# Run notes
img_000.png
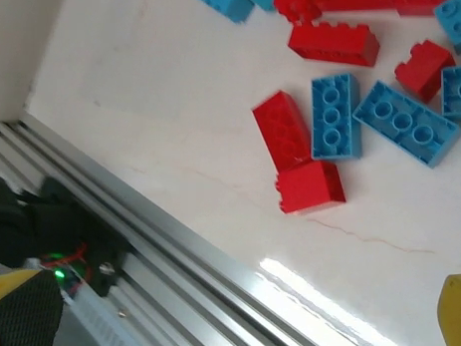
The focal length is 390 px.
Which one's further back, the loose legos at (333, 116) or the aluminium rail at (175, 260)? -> aluminium rail
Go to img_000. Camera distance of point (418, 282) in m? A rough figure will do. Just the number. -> 0.27
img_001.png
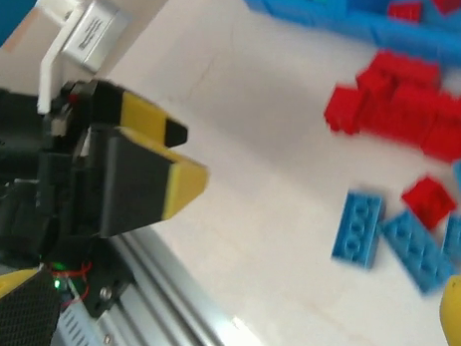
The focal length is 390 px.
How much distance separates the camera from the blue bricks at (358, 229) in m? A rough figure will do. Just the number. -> 0.34
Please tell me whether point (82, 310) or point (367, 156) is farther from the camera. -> point (82, 310)
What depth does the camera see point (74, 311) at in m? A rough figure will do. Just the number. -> 0.51
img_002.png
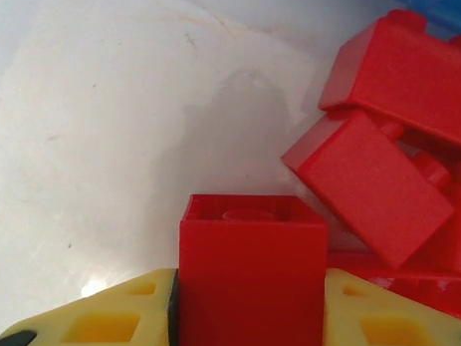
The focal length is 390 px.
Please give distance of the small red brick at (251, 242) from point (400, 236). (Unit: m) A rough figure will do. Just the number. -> 0.03
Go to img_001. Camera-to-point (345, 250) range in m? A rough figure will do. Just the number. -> 0.34
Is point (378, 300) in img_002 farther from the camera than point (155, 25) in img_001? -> No.
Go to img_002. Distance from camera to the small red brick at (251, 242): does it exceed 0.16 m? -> No.
